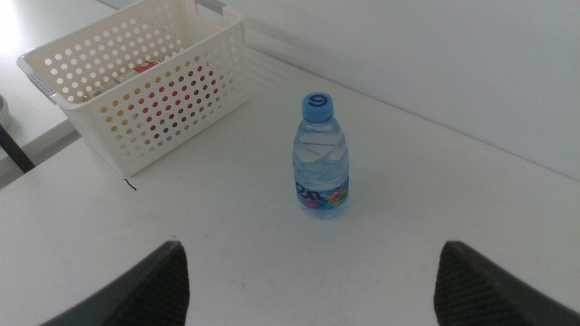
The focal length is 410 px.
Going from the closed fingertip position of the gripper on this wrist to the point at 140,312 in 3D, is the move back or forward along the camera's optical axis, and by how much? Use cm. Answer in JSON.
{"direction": "back", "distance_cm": 3.2}

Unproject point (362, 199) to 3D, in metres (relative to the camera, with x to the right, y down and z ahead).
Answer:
(0.092, 0.048, 0.524)

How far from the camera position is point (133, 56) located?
0.66 meters

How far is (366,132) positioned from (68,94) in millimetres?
443

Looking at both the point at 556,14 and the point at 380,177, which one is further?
the point at 380,177

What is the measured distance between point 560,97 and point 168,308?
49.5 cm

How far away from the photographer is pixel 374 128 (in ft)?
1.99

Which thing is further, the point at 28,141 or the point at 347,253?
the point at 28,141

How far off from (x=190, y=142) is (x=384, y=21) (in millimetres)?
325

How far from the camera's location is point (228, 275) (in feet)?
1.52

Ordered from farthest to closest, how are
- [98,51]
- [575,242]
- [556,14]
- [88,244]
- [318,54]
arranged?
[318,54], [98,51], [88,244], [575,242], [556,14]

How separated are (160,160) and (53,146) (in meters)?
0.21

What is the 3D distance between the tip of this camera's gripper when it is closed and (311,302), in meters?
0.34

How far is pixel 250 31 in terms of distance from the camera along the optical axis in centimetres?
77.9

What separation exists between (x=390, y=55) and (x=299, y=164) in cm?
24.3

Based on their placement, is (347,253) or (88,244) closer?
(347,253)

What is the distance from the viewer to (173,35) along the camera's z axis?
696 millimetres

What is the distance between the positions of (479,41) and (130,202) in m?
0.48

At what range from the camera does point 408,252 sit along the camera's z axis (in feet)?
1.54

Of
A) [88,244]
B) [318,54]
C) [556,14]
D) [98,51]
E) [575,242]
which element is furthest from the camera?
[318,54]

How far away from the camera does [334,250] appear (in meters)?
0.48

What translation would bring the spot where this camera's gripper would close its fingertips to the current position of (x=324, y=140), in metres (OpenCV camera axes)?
(0.028, -0.053, 0.295)

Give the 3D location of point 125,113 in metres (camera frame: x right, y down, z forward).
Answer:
(-0.200, -0.059, 0.499)

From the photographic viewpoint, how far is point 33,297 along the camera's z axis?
18.31 inches

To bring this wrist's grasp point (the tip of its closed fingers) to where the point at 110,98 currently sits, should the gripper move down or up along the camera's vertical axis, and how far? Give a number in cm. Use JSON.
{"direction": "up", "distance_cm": 10.4}

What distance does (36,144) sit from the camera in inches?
25.33

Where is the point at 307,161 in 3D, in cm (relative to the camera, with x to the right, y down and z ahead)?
(1.9, -0.1, 43.8)
